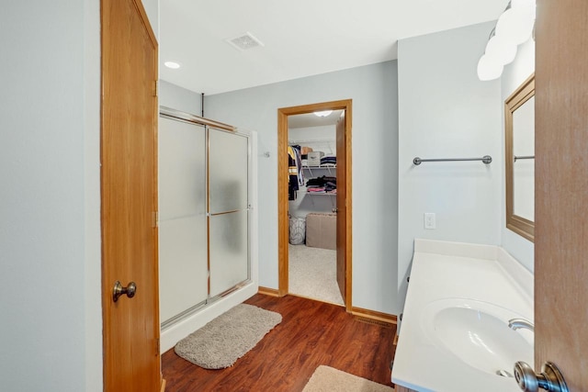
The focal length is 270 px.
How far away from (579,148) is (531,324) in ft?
2.32

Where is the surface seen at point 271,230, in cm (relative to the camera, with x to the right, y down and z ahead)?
(-26, 40, 313)

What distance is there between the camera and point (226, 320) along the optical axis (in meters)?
2.50

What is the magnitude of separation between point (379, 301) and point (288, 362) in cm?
106

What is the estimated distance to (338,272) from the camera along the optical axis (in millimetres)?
3188

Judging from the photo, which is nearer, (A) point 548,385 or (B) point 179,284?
(A) point 548,385

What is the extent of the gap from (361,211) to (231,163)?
140cm

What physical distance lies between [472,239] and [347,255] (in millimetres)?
1099

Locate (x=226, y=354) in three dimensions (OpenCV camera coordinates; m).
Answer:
(-0.50, 1.17, 2.00)

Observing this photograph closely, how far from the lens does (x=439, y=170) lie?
201cm

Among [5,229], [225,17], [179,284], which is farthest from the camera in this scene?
[179,284]

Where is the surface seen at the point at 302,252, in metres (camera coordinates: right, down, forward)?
(0.15, 1.01, 4.83)

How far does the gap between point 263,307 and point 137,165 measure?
2121 millimetres

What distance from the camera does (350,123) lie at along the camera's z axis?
2.64 meters

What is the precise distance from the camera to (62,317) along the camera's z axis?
0.75m

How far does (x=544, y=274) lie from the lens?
20.9 inches

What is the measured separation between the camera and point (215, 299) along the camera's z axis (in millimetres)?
2627

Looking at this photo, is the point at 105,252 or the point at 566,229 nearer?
the point at 566,229

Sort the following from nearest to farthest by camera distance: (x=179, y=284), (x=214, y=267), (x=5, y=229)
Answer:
(x=5, y=229)
(x=179, y=284)
(x=214, y=267)

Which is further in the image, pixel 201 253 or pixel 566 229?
pixel 201 253

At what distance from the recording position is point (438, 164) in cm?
201

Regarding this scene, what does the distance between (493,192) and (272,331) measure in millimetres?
2017

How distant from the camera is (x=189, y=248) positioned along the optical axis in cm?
234
